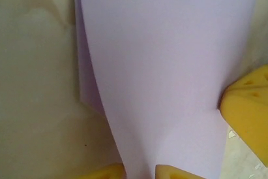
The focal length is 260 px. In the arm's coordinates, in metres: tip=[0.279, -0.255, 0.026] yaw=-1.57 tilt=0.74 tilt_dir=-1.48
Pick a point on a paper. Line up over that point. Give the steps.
Paper: at (169, 42)
Going straight down, the gripper lands at: (140, 176)
Error right in the picture ≈ 0.021 m
Error up in the picture ≈ 0.045 m
Picture right, in the arm's axes = (cos(yaw), sin(yaw)) = (cos(-1.57), sin(-1.57)) = (0.001, -1.000)
Picture up, in the arm's axes = (-sin(yaw), cos(yaw)) = (1.000, 0.001)
Move = error right × picture right + error up × picture up = 0.021 × (0.001, -1.000) + 0.045 × (1.000, 0.001) = (0.045, -0.021) m
New position = tip + move = (0.279, -0.255) + (0.045, -0.021) = (0.324, -0.276) m
Distance to move = √(0.045² + (-0.021)²) = 0.050 m
Lined up before moving (within 0.02 m)? 0.050 ≥ 0.02, so no
